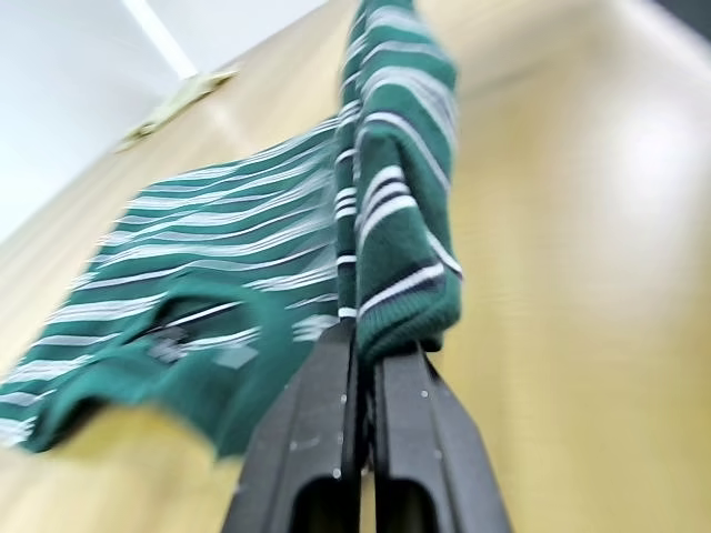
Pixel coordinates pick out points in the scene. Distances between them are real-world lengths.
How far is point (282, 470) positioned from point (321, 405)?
1.3 cm

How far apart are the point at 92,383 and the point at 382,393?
16.4 centimetres

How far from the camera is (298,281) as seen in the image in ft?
0.52

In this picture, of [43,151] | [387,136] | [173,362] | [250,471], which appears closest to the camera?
[250,471]

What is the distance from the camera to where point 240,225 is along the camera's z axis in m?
0.22

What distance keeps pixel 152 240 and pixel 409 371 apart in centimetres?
23.2

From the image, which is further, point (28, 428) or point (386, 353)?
point (28, 428)

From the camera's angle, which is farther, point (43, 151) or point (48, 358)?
point (43, 151)

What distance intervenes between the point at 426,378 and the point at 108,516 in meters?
0.16

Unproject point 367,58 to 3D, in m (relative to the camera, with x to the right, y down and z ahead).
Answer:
(0.001, -0.105, 0.155)

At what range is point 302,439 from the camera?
0.06 m

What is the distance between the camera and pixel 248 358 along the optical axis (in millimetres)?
138

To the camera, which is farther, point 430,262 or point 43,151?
point 43,151

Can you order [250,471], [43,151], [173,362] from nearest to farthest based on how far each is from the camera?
[250,471]
[173,362]
[43,151]

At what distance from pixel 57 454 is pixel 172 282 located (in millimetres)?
101

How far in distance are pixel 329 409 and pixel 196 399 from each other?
0.303 ft

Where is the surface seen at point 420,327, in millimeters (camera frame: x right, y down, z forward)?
(13, 9, 75)

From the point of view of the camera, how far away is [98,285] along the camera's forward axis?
222mm

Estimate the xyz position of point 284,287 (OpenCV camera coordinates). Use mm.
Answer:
(-38, 1, 159)

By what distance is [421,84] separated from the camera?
0.439ft

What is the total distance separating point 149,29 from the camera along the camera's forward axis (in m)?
0.90

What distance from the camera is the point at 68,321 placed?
0.688 ft

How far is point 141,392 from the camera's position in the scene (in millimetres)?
148
